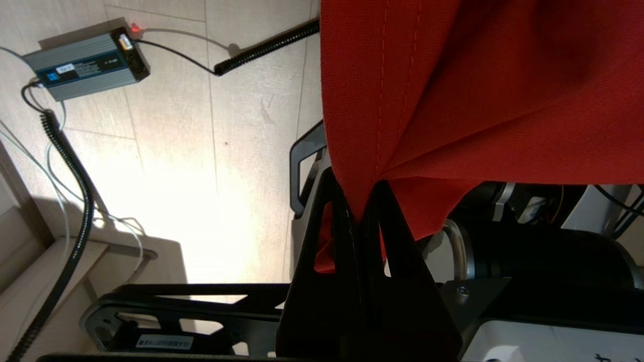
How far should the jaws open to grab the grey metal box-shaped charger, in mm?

About 117 mm

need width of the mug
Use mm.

I can't see the mug here.

